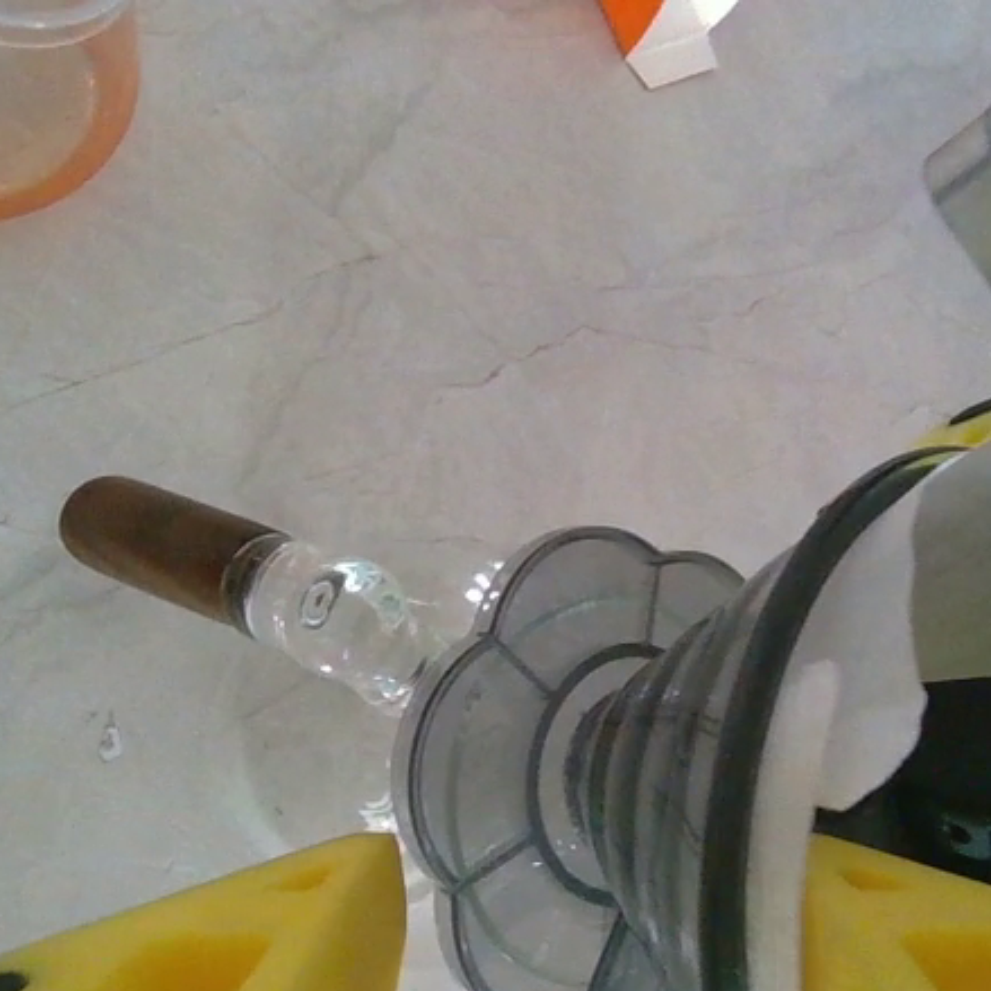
Question: Where would you grab the white coffee filter at (974, 567), its right or left side, to pull it out toward the nearest side edge of the image?
Answer: right

Question: If the arm must approach the white coffee filter at (974, 567) from the side without crossing over the dripper at (569, 757) in the image, should it come from the right or left?
Answer: right

Question: If this photo were turned upside down, which would then appear higher in it: the dripper at (569, 757) or the white coffee filter at (974, 567)?
Answer: the dripper

